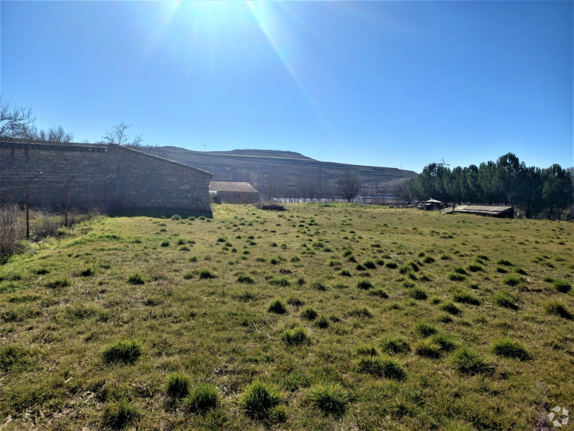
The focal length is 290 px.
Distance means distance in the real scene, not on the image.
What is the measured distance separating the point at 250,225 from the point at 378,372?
1427 cm

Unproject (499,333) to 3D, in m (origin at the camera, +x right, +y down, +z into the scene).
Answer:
(3.25, 1.81, 4.46)

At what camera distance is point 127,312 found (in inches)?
189

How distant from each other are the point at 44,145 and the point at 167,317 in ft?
67.2

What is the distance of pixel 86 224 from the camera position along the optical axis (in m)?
12.9

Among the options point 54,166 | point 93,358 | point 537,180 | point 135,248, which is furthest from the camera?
point 537,180

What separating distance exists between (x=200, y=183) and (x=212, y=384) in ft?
71.5

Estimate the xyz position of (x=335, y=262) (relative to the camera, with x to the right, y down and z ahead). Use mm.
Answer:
(1456, 1395, 8648)

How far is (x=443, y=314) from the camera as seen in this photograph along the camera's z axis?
5.09 meters

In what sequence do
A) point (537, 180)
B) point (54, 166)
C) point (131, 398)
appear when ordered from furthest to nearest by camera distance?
1. point (537, 180)
2. point (54, 166)
3. point (131, 398)

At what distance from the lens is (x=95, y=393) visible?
295cm

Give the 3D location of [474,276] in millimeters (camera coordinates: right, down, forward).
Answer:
(4997, 1618, 7734)

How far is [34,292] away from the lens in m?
5.31

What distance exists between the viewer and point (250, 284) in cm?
654

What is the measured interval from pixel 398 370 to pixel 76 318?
15.3ft

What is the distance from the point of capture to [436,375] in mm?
3408

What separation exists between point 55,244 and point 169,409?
893cm

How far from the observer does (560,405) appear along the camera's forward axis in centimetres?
292

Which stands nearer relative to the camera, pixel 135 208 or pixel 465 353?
pixel 465 353

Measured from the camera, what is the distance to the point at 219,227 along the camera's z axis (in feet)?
52.0

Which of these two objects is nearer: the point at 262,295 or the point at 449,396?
the point at 449,396

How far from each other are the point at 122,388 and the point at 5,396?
104 centimetres

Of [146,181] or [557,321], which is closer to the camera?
[557,321]
